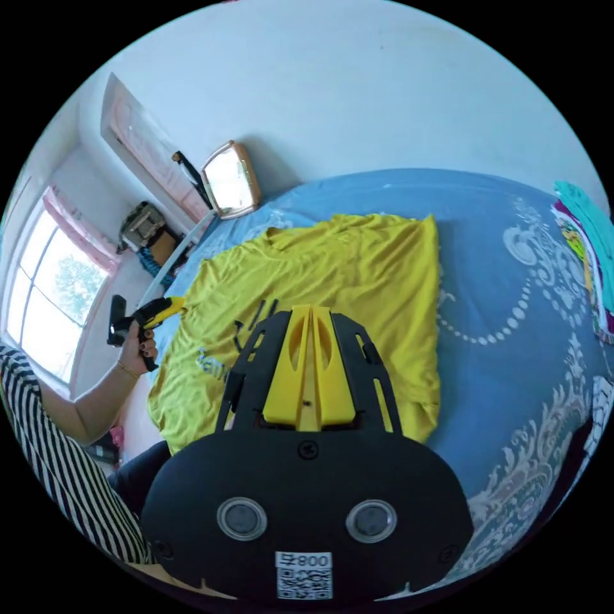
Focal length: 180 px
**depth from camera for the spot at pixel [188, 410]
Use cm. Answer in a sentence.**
From the viewpoint of this photo, the spot at pixel [188, 410] is 35 cm away.

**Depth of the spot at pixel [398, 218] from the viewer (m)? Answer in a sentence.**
In camera coordinates, the spot at pixel [398, 218] has a depth of 0.35 m.

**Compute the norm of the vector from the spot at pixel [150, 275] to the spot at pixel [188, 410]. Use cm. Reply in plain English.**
Straight-line distance, the spot at pixel [150, 275] to the spot at pixel [188, 410]: 340 cm.

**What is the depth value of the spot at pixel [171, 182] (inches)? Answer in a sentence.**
From the viewpoint of this photo, the spot at pixel [171, 182] is 49 in away.

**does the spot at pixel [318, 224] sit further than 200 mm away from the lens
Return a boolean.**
True

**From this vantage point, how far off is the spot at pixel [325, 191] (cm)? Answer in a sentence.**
In camera coordinates, the spot at pixel [325, 191] has a depth of 59 cm.

